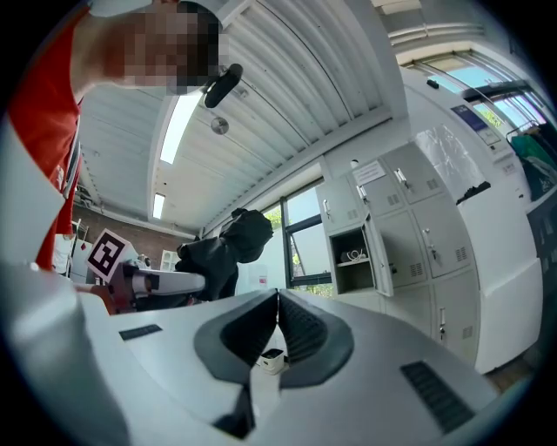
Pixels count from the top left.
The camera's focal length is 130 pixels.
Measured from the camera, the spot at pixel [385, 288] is 45.9 cm away.
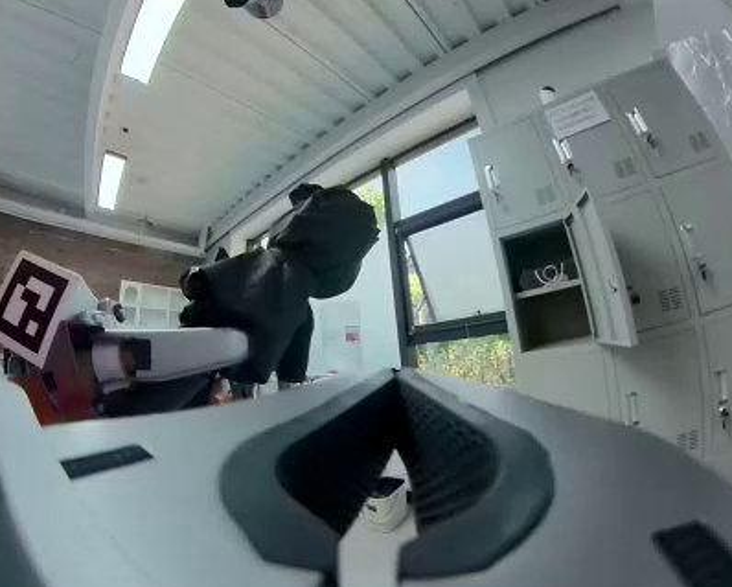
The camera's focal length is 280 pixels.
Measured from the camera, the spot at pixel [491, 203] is 91.2 cm away.
